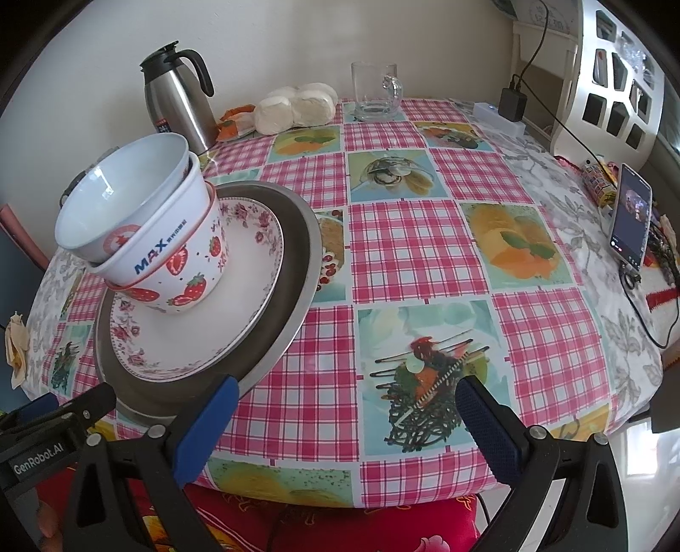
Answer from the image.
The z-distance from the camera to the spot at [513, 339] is 183 mm.
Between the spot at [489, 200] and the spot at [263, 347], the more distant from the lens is the spot at [489, 200].
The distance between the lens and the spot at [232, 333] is 170 mm.
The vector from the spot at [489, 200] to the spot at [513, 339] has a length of 177 mm.
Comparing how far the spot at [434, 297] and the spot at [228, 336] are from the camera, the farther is the spot at [434, 297].
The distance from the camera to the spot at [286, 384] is 188 mm.
